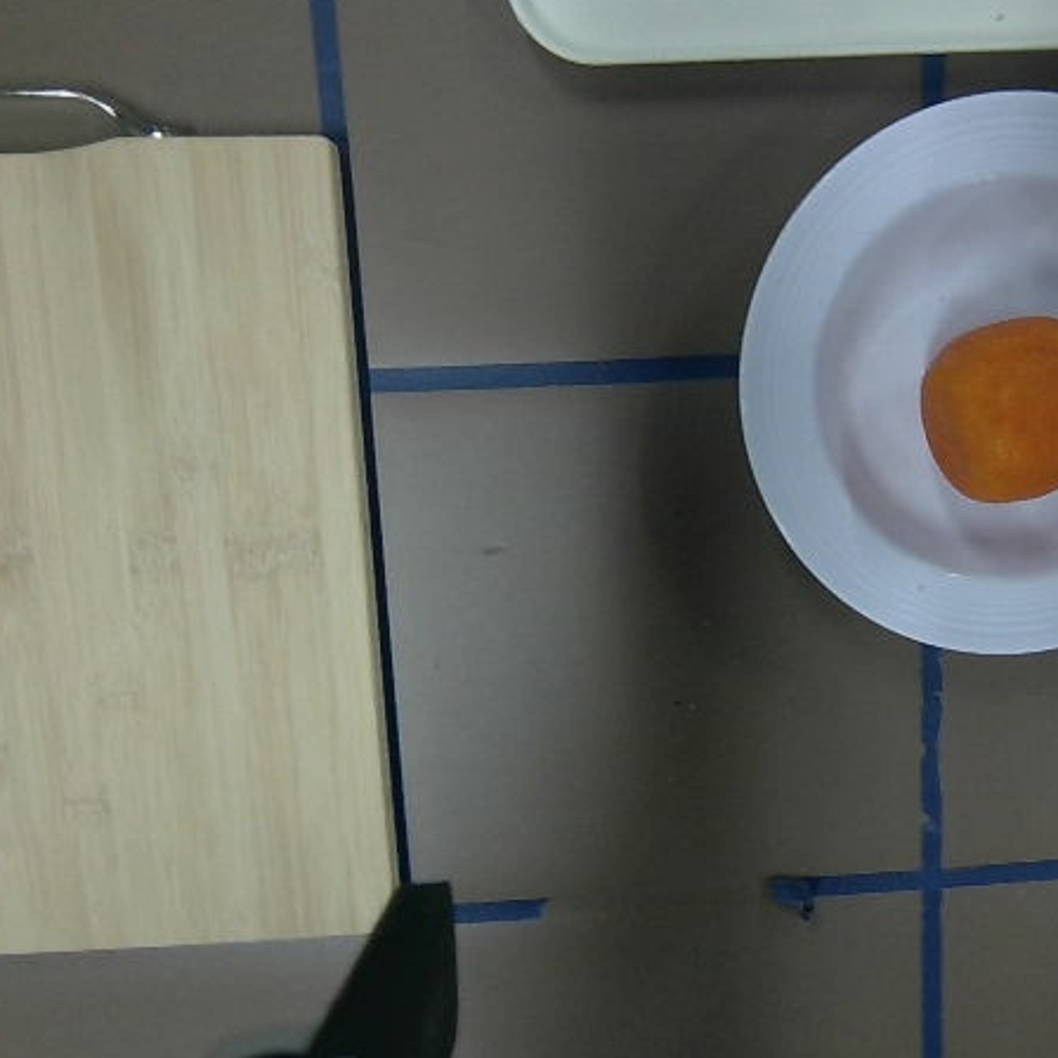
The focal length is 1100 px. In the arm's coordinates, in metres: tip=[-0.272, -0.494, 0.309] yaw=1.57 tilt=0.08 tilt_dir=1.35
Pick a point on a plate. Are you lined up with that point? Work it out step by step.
Plate: pixel (1009, 204)
Spot straight below the gripper: (670, 556)
Error right in the picture ≈ 0.137 m
Error up in the picture ≈ 0.142 m
Picture right, in the arm's axes = (cos(yaw), sin(yaw)) = (cos(1.57), sin(1.57)) = (0.001, 1.000)
Picture up, in the arm's axes = (-sin(yaw), cos(yaw)) = (-1.000, 0.001)
Move = error right × picture right + error up × picture up = 0.137 × (0.001, 1.000) + 0.142 × (-1.000, 0.001) = (-0.142, 0.137) m
Target = tip + move = (-0.272, -0.494) + (-0.142, 0.137) = (-0.414, -0.357) m
Distance to move = √((-0.142)² + 0.137²) = 0.197 m
Lined up (within 0.02 m)? 0.197 ≥ 0.02, so no
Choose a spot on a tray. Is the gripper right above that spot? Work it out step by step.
Tray: pixel (596, 3)
Spot straight below the gripper: (670, 556)
Error right in the picture ≈ -0.025 m
Error up in the picture ≈ 0.221 m
Picture right, in the arm's axes = (cos(yaw), sin(yaw)) = (cos(1.57), sin(1.57)) = (0.001, 1.000)
Picture up, in the arm's axes = (-sin(yaw), cos(yaw)) = (-1.000, 0.001)
Move = error right × picture right + error up × picture up = -0.025 × (0.001, 1.000) + 0.221 × (-1.000, 0.001) = (-0.221, -0.025) m
Target = tip + move = (-0.272, -0.494) + (-0.221, -0.025) = (-0.493, -0.519) m
Distance to move = √((-0.221)² + (-0.025)²) = 0.222 m
Lined up (within 0.02 m)? 0.222 ≥ 0.02, so no
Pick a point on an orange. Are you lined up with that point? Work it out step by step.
Orange: pixel (1021, 395)
Spot straight below the gripper: (670, 556)
Error right in the picture ≈ 0.126 m
Error up in the picture ≈ 0.067 m
Picture right, in the arm's axes = (cos(yaw), sin(yaw)) = (cos(1.57), sin(1.57)) = (0.001, 1.000)
Picture up, in the arm's axes = (-sin(yaw), cos(yaw)) = (-1.000, 0.001)
Move = error right × picture right + error up × picture up = 0.126 × (0.001, 1.000) + 0.067 × (-1.000, 0.001) = (-0.067, 0.126) m
Target = tip + move = (-0.272, -0.494) + (-0.067, 0.126) = (-0.339, -0.368) m
Distance to move = √((-0.067)² + 0.126²) = 0.143 m
Lined up (within 0.02 m)? 0.143 ≥ 0.02, so no
